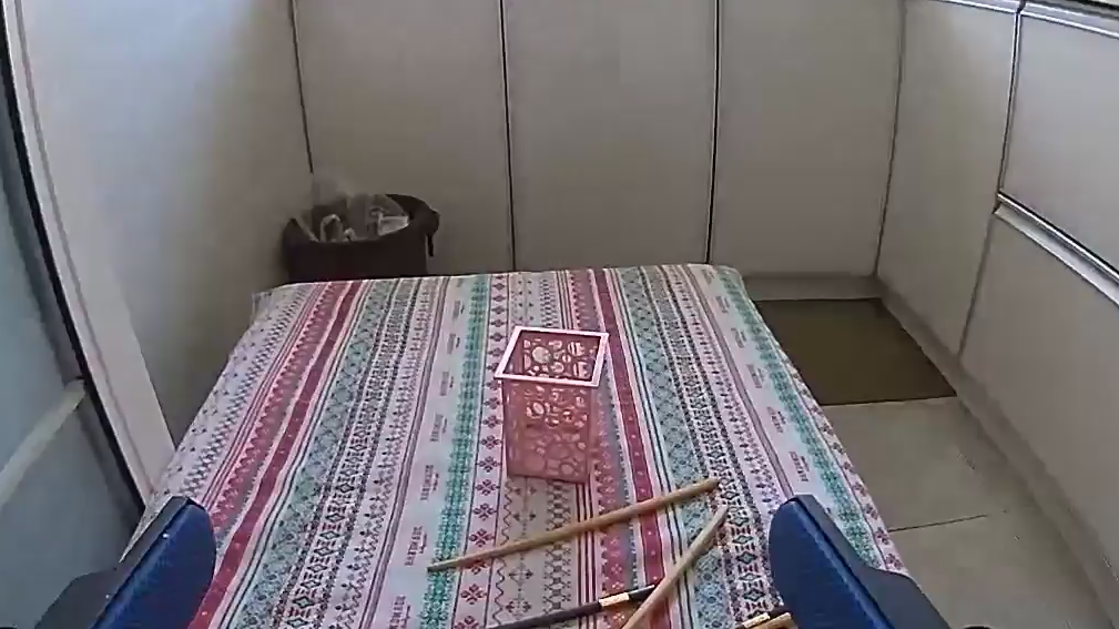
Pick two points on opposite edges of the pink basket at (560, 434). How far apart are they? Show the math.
Actual span: about 6.3 cm
Edge pixels: (502, 397), (595, 408)
Span in pixels = sqrt((595 - 502)^2 + (408 - 397)^2) = 94 px
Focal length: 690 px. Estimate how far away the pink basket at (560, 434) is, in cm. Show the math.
Distance = focal length * actual span / span in pixels = 690 * 6.3 / 94 = 46.2 cm
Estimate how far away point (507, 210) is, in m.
1.367
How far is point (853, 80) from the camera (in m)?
1.228
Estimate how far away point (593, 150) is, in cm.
131.3
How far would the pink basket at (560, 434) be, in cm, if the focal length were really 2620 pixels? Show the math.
Distance = focal length * actual span / span in pixels = 2620 * 6.3 / 94 = 175.6 cm
